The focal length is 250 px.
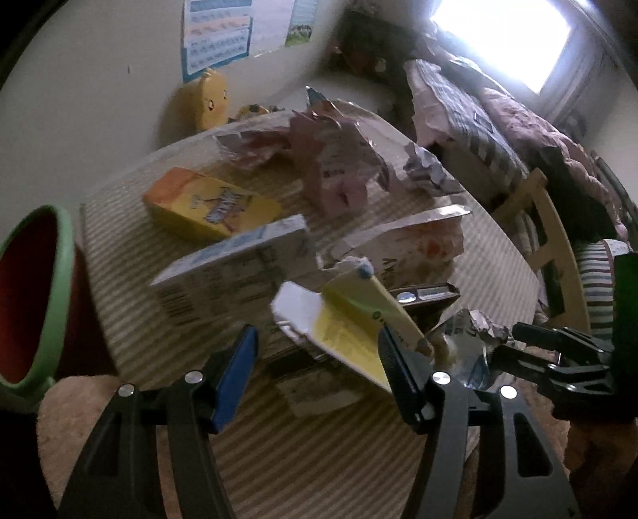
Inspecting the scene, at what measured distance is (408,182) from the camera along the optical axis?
1.059 ft

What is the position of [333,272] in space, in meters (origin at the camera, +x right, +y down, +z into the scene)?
(0.007, 0.001, 0.139)

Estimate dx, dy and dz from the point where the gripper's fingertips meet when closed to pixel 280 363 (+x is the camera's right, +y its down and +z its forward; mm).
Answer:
(-25, 24, 16)

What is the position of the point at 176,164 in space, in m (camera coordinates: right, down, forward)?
(-0.184, -0.136, 0.253)

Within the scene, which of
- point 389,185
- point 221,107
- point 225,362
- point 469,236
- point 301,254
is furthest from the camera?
point 221,107

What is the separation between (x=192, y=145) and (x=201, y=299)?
10.18 inches

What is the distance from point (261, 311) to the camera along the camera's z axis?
0.146 meters

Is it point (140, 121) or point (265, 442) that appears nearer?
point (265, 442)

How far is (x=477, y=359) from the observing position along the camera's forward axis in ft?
0.505

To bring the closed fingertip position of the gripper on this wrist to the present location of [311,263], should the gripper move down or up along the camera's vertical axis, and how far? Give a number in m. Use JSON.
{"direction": "up", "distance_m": 0.039}

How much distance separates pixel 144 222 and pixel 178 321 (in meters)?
0.141

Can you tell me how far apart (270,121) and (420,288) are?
328 mm

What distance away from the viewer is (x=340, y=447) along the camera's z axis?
0.516ft

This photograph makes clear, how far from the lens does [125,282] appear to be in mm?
176

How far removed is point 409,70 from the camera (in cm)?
120.5

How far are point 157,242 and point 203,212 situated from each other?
0.066 m

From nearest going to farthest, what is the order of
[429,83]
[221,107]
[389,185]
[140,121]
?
[389,185]
[140,121]
[221,107]
[429,83]

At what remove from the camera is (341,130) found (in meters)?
0.201

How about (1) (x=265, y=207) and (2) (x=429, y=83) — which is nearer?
(1) (x=265, y=207)

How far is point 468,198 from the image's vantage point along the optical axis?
1.172ft

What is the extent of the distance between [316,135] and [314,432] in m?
0.259

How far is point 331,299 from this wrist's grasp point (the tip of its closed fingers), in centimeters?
2.1

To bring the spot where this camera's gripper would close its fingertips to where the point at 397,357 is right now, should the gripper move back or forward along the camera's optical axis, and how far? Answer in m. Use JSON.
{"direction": "back", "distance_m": 0.042}

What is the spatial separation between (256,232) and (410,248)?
0.141 metres

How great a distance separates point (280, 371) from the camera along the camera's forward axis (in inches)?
5.69

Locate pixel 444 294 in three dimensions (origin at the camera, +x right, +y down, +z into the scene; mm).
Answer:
(107, 20, 192)

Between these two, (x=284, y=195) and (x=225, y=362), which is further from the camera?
(x=284, y=195)
